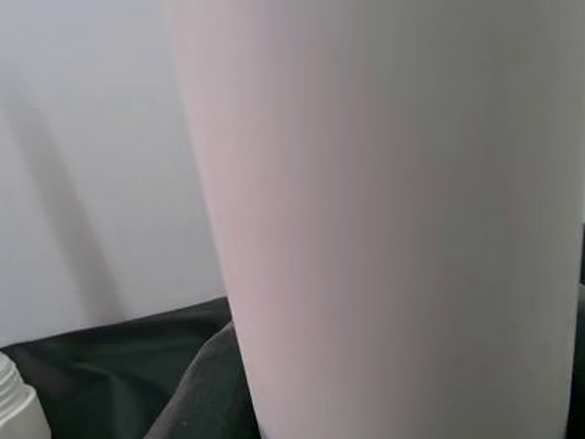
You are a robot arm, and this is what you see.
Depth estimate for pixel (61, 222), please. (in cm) Close to 55.3cm.
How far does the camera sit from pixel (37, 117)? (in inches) 21.0in, roughly.
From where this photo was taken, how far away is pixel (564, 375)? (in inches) That's 2.2in.
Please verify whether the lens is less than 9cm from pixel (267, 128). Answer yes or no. yes
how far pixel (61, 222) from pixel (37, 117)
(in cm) Approximately 9.4cm.
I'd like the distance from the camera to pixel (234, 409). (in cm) It's roughly 6.3cm from the lens.
